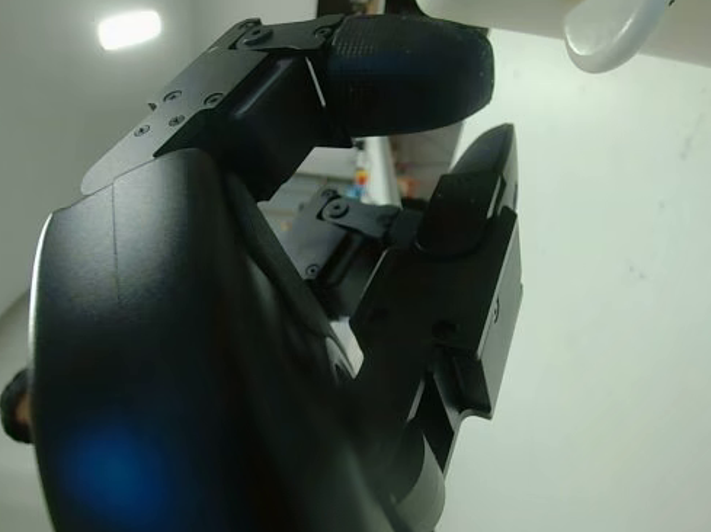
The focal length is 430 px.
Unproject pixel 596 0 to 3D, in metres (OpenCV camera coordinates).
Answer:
(0.053, -0.059, 0.094)

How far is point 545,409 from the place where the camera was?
1.100 feet

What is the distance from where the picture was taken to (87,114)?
2.72 metres

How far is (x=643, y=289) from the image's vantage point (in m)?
0.24

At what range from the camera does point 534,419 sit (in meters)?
0.35

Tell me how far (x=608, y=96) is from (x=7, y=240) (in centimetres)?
291.2

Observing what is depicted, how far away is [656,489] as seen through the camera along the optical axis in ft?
0.73

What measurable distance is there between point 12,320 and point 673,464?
2941mm

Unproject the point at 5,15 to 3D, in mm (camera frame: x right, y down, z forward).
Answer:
(-1793, -1284, 2194)

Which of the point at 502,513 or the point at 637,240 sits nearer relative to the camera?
the point at 637,240

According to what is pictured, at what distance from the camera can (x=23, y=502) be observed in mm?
1762

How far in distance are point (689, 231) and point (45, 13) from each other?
3.19 metres

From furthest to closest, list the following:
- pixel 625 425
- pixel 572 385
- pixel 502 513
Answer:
pixel 502 513 > pixel 572 385 > pixel 625 425

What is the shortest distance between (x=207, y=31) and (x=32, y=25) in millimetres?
1523

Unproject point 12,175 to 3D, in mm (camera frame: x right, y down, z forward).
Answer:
(-1845, -489, 2336)

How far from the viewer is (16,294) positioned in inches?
95.94

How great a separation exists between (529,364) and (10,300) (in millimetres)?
2908

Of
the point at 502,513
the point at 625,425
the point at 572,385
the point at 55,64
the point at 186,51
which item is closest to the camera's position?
the point at 625,425

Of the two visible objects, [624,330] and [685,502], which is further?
[624,330]

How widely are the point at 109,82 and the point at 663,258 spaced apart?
3354 millimetres

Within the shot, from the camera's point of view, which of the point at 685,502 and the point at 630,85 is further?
the point at 630,85

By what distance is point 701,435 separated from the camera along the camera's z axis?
0.650 ft

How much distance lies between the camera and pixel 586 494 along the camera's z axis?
276mm
